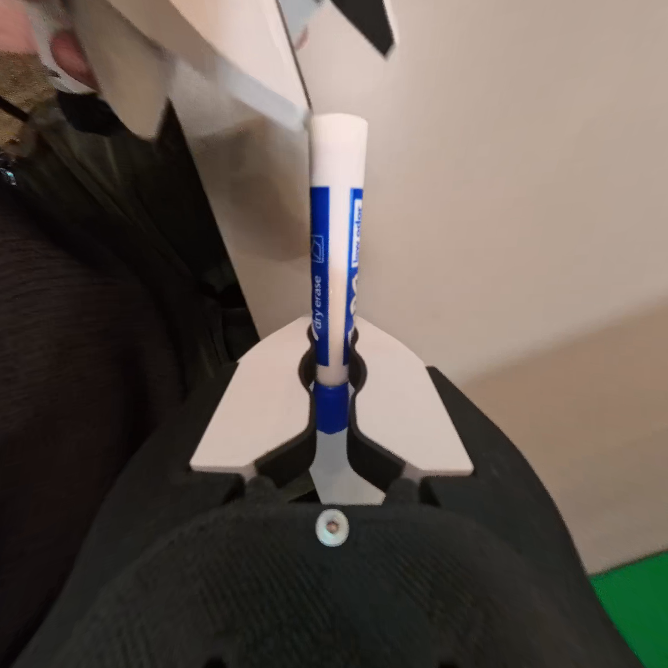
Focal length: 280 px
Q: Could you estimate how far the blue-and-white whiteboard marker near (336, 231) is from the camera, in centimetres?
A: 9.2
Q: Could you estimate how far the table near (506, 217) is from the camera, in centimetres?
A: 16.7
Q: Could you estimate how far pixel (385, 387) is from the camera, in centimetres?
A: 8.7
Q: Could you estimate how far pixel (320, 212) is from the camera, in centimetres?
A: 9.1
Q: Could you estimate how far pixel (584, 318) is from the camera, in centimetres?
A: 16.7
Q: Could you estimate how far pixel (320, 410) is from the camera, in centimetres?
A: 12.3
